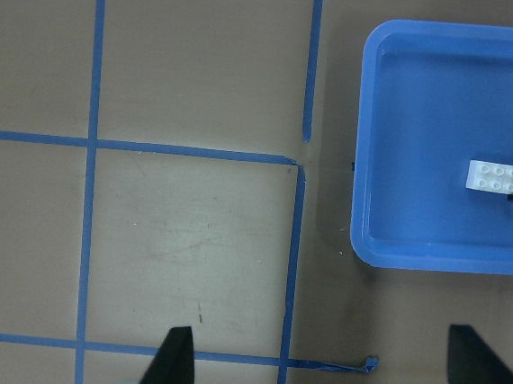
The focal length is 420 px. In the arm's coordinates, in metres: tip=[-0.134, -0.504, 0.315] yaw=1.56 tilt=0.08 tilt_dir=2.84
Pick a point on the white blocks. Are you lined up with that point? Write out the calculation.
White blocks: at (499, 176)
Where the gripper would land: (297, 220)
Gap right in the picture ≈ 0.226 m
Gap up in the picture ≈ 0.046 m
Picture right, in the arm's axes = (cos(yaw), sin(yaw)) = (cos(1.56), sin(1.56)) = (0.011, 1.000)
Picture up, in the arm's axes = (-sin(yaw), cos(yaw)) = (-1.000, 0.011)
Move = gap right × picture right + gap up × picture up = 0.226 × (0.011, 1.000) + 0.046 × (-1.000, 0.011) = (-0.044, 0.227) m
New position = tip + move = (-0.134, -0.504) + (-0.044, 0.227) = (-0.178, -0.277) m
Length of the move = √((-0.044)² + 0.227²) = 0.231 m
Lined up (within 0.02 m)? 0.231 ≥ 0.02, so no
